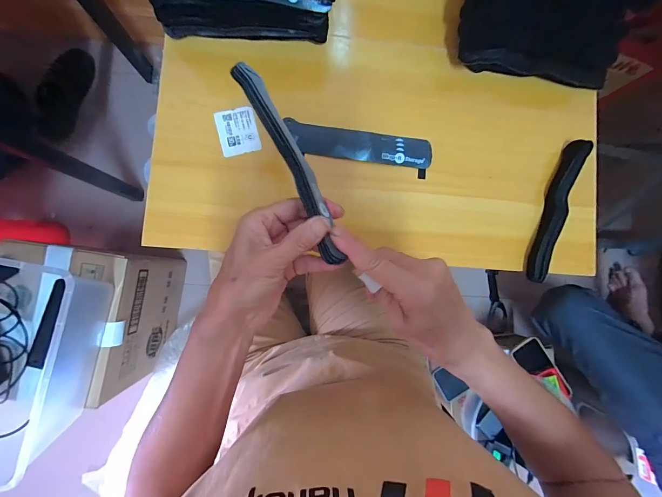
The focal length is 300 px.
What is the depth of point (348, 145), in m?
0.394
